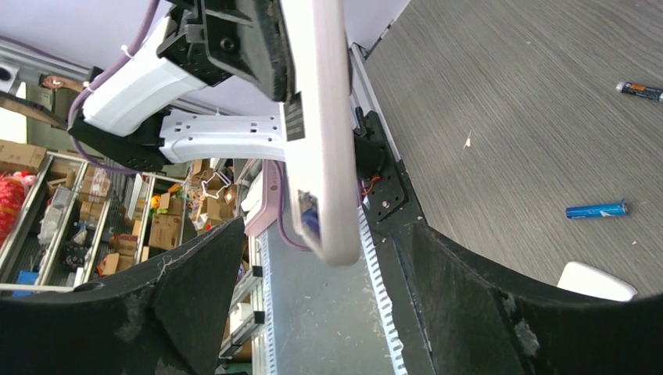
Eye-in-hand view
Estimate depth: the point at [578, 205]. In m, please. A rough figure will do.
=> 0.30
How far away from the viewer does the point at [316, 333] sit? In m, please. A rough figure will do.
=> 0.60
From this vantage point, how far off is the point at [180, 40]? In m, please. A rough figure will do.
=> 0.28
